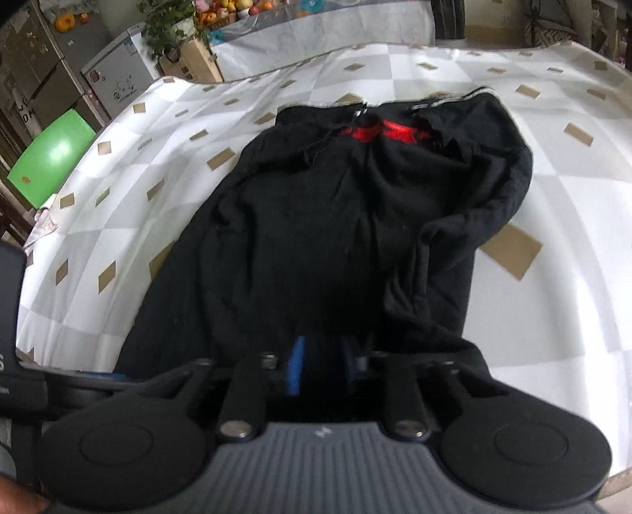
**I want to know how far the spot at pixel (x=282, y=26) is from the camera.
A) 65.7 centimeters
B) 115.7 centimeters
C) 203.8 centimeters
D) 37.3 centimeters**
B) 115.7 centimeters

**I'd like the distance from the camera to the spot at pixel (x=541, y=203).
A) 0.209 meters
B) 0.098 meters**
A) 0.209 meters

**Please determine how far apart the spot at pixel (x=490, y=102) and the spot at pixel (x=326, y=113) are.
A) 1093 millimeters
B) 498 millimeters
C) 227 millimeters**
C) 227 millimeters

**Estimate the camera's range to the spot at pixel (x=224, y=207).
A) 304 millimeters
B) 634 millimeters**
A) 304 millimeters

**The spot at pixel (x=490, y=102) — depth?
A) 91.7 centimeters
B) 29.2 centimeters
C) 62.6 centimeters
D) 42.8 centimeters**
B) 29.2 centimeters

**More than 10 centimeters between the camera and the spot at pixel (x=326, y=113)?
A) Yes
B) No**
A) Yes

